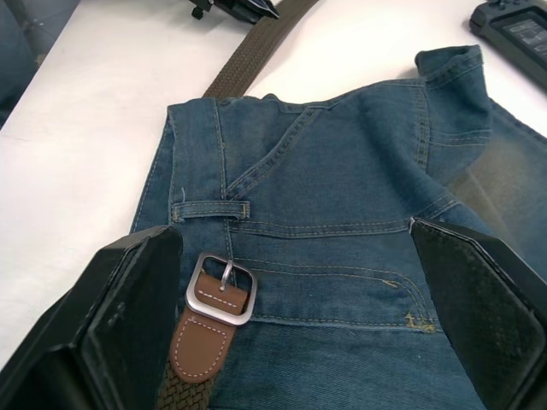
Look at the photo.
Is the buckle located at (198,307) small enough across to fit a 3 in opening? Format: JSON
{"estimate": true}

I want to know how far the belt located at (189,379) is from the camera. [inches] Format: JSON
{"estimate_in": 7}

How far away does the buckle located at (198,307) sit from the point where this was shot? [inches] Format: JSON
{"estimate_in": 7}

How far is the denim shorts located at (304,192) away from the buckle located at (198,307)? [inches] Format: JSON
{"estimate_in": 5}

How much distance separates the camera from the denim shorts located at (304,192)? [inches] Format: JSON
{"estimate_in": 10}

